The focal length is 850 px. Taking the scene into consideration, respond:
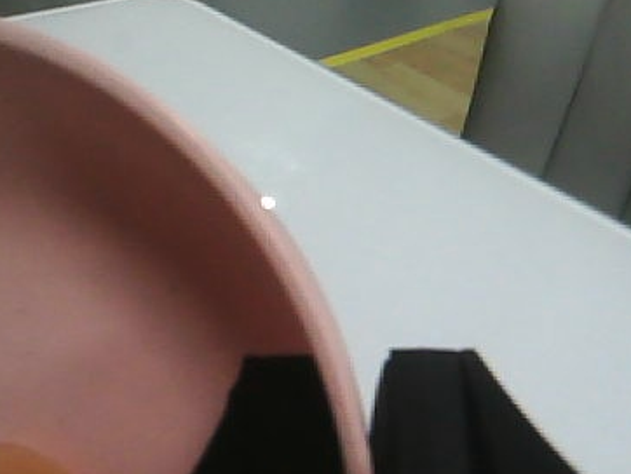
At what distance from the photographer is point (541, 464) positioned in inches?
3.66

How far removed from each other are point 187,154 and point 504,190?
0.563 m

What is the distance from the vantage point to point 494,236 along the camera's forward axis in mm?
602

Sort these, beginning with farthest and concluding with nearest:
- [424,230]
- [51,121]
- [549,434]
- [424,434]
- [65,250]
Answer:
1. [424,230]
2. [549,434]
3. [65,250]
4. [51,121]
5. [424,434]

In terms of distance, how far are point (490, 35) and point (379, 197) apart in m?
0.494

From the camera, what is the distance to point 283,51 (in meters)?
0.801

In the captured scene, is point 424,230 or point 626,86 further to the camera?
point 626,86

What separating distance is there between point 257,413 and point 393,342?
0.389 metres

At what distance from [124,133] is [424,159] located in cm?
55.7

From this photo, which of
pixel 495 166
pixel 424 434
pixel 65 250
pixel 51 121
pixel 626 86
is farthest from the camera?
pixel 626 86

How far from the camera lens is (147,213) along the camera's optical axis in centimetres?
14.7

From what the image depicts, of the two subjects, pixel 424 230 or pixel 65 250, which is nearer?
pixel 65 250

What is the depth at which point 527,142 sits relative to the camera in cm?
107.7

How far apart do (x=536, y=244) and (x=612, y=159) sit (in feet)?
1.726

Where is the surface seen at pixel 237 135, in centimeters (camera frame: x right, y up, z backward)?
(-6.0, 7.9, -66.3)

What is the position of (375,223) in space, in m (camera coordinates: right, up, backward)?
(0.042, 0.009, -0.590)

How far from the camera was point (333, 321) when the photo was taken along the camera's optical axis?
0.358ft

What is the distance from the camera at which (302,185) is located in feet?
2.028

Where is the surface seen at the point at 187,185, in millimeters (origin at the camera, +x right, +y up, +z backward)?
(-20, 8, -132)

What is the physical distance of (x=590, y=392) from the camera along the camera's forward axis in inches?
19.09

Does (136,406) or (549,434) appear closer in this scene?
(136,406)

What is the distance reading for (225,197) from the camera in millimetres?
118

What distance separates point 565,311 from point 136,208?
1.451ft
